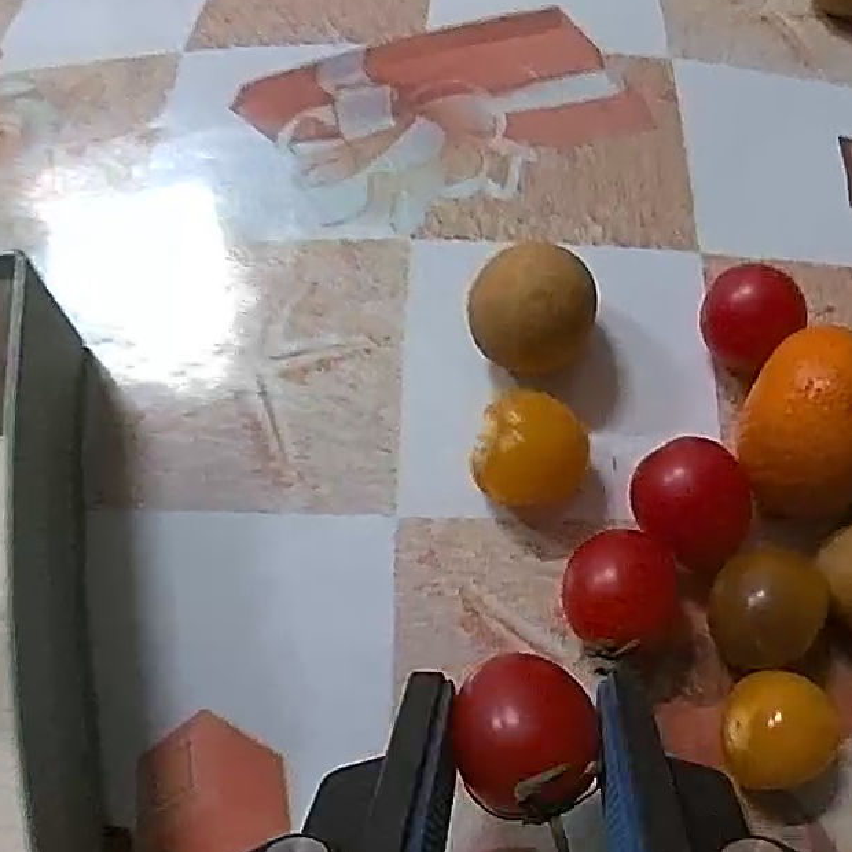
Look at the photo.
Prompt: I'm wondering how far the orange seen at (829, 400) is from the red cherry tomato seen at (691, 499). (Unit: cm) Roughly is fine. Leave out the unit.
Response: 3

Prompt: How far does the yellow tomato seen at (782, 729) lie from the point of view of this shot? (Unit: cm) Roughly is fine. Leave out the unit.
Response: 14

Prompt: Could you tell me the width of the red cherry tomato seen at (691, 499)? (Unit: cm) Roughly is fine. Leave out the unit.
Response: 2

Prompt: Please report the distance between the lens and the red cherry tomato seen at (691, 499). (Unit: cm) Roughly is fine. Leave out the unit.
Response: 15

